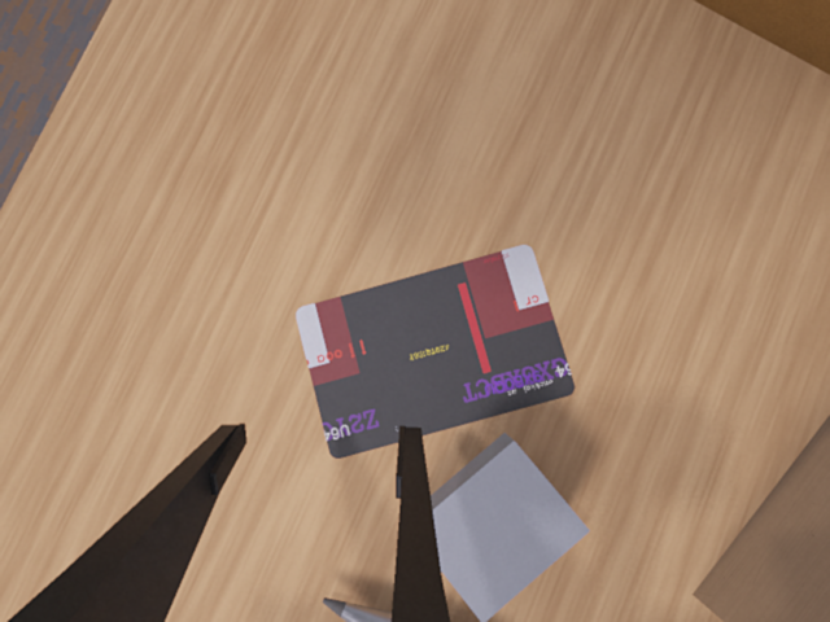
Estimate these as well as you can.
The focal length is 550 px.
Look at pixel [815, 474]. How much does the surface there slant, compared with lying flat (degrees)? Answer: 90°
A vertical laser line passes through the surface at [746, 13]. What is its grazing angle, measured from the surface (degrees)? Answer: 0°
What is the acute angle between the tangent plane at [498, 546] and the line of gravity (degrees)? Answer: 90°
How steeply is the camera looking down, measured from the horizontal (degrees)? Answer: 82°
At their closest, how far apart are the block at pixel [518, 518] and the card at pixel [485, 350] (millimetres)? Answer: 6 millimeters
